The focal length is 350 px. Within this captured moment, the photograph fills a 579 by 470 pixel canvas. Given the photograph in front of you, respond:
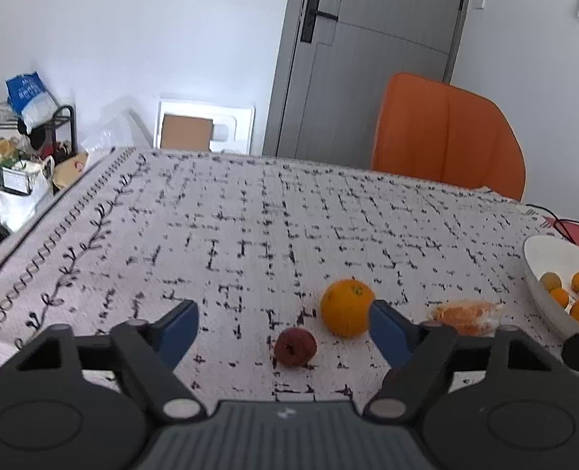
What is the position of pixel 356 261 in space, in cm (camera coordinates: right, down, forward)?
(5.6, 2.3, 29.4)

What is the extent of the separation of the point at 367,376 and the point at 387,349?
0.306ft

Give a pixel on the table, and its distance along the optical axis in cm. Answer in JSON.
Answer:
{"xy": [270, 209], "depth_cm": 35.2}

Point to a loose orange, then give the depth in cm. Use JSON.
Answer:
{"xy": [347, 307], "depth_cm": 21.4}

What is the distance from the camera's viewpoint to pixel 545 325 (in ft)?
0.85

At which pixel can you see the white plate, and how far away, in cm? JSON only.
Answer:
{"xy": [545, 257], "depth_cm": 32.8}

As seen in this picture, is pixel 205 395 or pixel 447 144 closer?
pixel 205 395

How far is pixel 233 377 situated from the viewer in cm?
18.5

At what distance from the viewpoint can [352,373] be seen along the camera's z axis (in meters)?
0.20

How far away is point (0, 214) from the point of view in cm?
120.5

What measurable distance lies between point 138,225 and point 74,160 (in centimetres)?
145.5

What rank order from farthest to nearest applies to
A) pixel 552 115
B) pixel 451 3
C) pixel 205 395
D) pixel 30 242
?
pixel 451 3 → pixel 552 115 → pixel 30 242 → pixel 205 395

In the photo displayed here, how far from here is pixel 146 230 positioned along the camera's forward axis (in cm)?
28.5

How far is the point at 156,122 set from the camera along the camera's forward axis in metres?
1.50

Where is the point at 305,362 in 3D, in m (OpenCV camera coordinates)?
(0.009, 0.074, 0.196)

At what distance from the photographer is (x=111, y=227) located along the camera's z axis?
27.9 centimetres

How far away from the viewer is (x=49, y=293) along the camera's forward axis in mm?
198

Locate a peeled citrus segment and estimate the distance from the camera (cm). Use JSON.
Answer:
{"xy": [467, 316], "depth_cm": 23.6}

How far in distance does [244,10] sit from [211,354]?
1.55 metres

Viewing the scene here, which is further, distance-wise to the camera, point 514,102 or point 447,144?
point 514,102

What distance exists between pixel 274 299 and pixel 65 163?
1.57 meters

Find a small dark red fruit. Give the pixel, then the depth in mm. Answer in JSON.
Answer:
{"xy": [295, 346], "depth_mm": 194}
